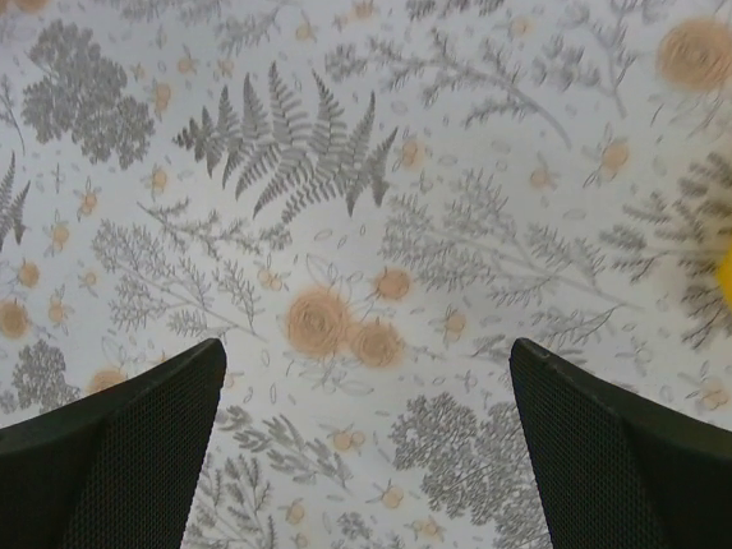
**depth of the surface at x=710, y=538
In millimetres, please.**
It's about 61 millimetres away.

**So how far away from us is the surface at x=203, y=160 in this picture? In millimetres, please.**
Close to 346 millimetres.

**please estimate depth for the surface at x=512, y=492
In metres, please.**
0.296 metres or so.

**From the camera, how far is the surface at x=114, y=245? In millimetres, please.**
Roughly 365 millimetres from the viewpoint.

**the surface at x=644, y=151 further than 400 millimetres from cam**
no

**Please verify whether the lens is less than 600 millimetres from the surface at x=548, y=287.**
yes

